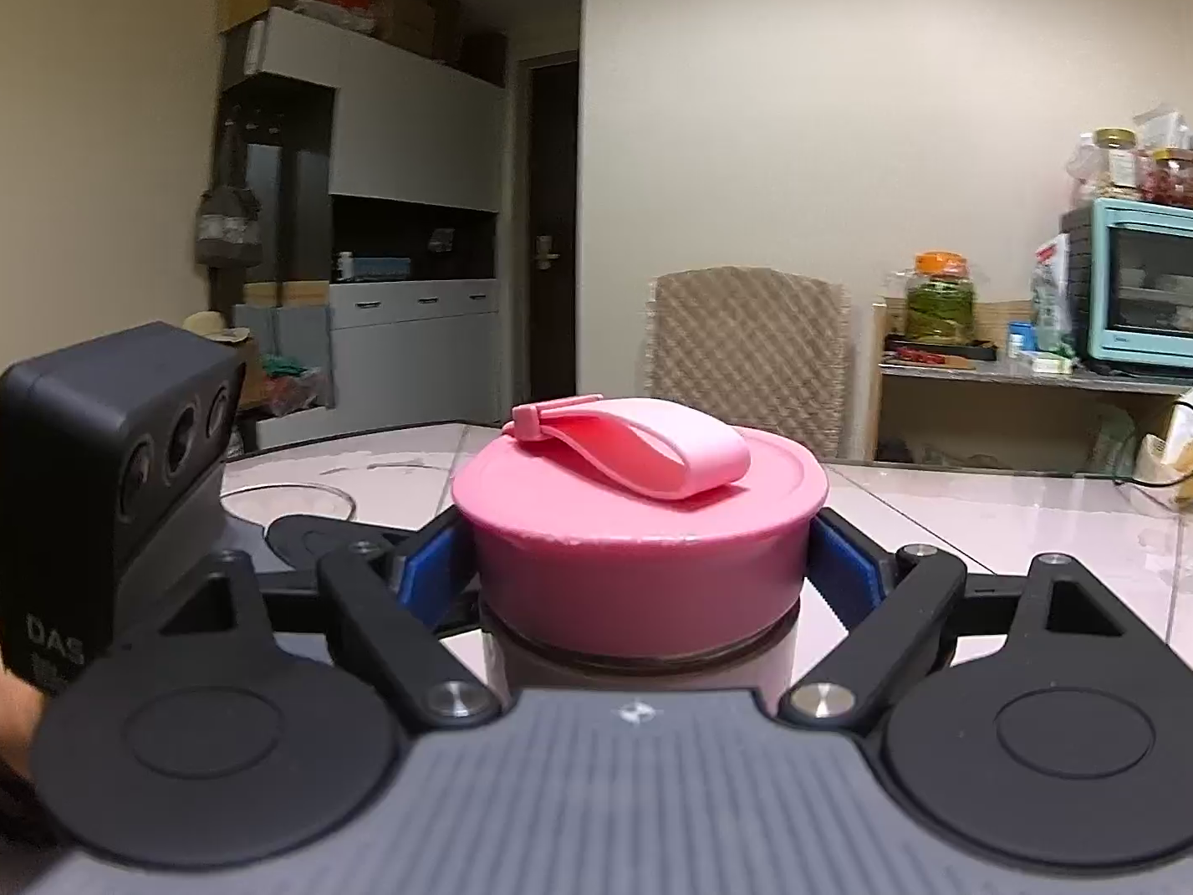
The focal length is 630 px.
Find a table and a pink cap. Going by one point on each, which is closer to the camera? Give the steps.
Table: pixel (1014, 519), depth ≈ 45.1 cm
Pink cap: pixel (638, 544), depth ≈ 10.8 cm
Comparison: 10.8 < 45.1
Answer: pink cap
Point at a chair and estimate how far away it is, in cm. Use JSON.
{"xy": [751, 352], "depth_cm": 127.0}
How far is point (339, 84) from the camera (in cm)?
207.9
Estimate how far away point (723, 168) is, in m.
1.381
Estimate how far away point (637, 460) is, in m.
0.132
